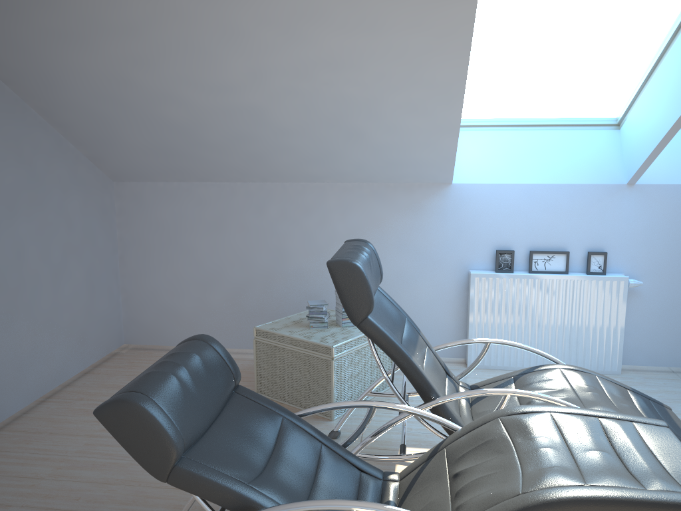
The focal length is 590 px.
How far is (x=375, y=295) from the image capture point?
10.7 feet

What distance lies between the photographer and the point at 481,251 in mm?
4794

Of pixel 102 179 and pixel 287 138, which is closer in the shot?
pixel 287 138

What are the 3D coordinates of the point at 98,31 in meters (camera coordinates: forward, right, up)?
(3.21, -1.32, 1.22)

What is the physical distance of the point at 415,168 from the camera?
4.52m

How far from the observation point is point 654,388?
4.42 m

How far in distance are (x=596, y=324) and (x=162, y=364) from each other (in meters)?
3.62

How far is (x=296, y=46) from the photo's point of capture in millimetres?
3227

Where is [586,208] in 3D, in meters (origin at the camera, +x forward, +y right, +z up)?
(4.63, 1.93, 0.37)

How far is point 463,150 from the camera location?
4833 millimetres

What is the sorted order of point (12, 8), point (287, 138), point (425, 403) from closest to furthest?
point (425, 403) → point (12, 8) → point (287, 138)

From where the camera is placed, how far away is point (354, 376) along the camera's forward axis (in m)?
4.04

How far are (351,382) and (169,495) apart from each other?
1.43m

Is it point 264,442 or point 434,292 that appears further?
point 434,292

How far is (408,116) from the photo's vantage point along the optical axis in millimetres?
3829

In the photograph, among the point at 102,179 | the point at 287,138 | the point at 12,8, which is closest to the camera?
the point at 12,8

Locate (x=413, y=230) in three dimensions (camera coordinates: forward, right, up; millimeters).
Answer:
(4838, 597, 205)

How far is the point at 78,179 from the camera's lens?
4583mm

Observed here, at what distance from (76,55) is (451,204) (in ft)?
9.41

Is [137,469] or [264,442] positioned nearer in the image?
[264,442]

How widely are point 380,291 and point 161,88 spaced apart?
187cm

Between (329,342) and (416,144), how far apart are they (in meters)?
1.51

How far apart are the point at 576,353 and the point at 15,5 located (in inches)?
175
